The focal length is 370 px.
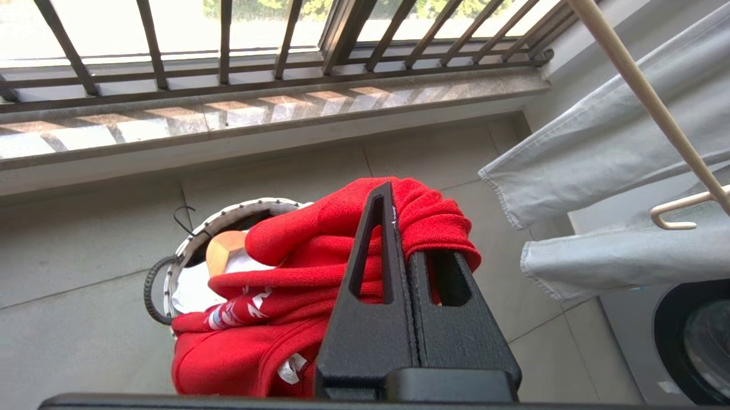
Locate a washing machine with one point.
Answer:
(684, 336)

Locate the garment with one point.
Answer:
(319, 250)

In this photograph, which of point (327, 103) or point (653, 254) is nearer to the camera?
point (653, 254)

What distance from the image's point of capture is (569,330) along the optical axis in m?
1.49

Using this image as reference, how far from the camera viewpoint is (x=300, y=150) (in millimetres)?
1220

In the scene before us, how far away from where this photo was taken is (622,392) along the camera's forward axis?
5.032ft

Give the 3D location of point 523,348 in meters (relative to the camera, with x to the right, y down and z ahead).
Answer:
(0.596, 0.523, 1.389)

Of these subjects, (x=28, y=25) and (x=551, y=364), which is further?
(x=551, y=364)

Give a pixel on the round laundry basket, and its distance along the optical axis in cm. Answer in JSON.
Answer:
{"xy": [188, 250], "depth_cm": 76.2}

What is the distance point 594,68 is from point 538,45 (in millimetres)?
215

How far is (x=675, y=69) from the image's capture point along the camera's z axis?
0.56 metres

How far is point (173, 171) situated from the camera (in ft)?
3.48

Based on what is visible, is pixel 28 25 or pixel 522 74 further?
pixel 522 74

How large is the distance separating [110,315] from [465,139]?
4.489 feet

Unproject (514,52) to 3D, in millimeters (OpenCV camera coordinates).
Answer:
(511, -543, 1264)

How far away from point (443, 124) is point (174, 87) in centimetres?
99.1

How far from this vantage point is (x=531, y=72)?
4.509 ft

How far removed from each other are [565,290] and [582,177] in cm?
25.3

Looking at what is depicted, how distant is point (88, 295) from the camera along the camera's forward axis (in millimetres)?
957

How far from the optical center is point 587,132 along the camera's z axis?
27.01 inches
